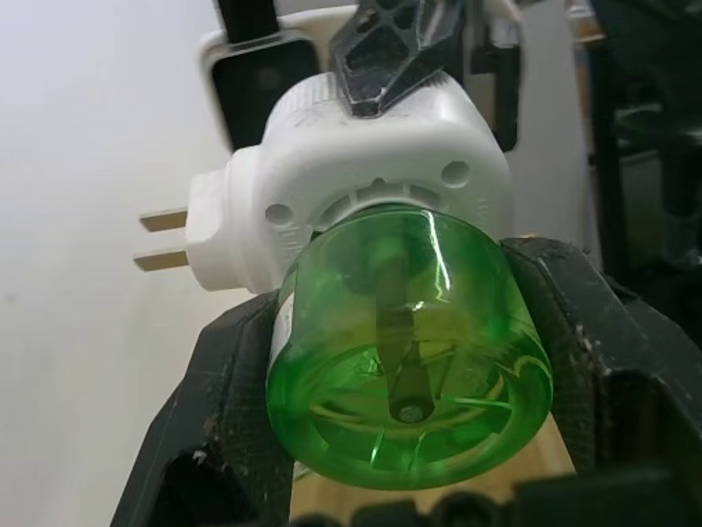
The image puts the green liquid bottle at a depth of 8.3 centimeters.
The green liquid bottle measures 4.2 centimeters across.
